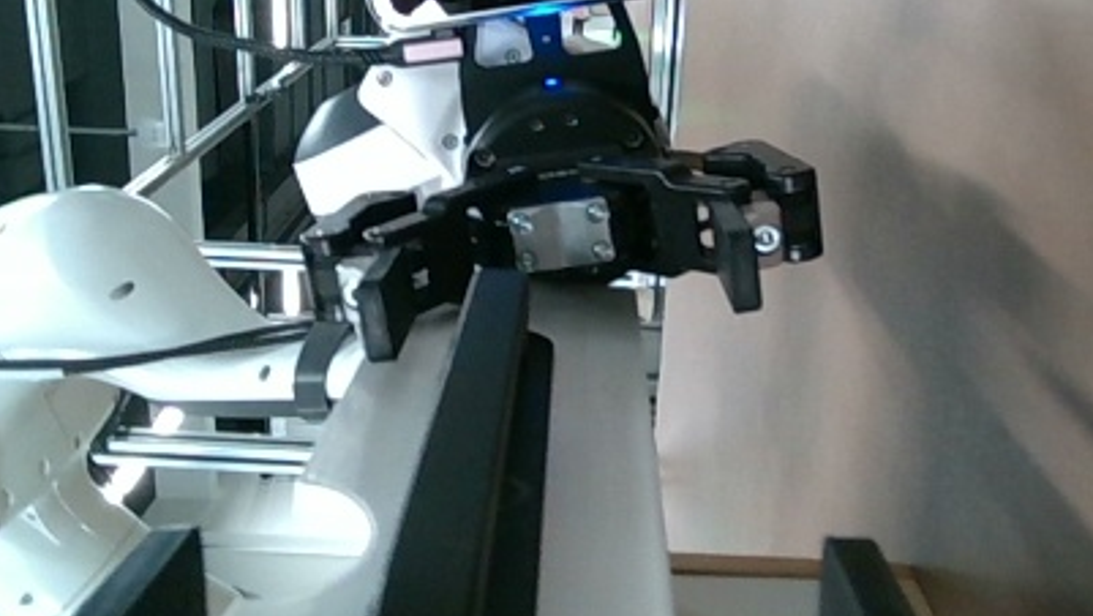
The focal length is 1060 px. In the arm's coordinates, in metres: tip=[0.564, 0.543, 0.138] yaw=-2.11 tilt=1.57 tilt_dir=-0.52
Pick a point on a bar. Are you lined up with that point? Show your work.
Bar: at (459, 579)
Spot straight below the gripper: (520, 557)
Offset right in the picture ≈ 0.000 m
Offset up in the picture ≈ -0.008 m
Picture right, in the arm's axes = (cos(yaw), sin(yaw)) = (cos(-2.11), sin(-2.11)) = (-0.513, -0.858)
Picture up, in the arm's axes = (-sin(yaw), cos(yaw)) = (0.858, -0.513)
Move = offset right · picture right + offset up · picture up = 0.000 · (-0.513, -0.858) + (-0.008) · (0.858, -0.513) = (-0.007, 0.004) m
New position = tip + move = (0.564, 0.543) + (-0.007, 0.004) = (0.557, 0.547) m
Length of the move = √((-0.007)² + 0.004²) = 0.008 m
Lined up (within 0.02 m)? 0.008 < 0.02, so yes
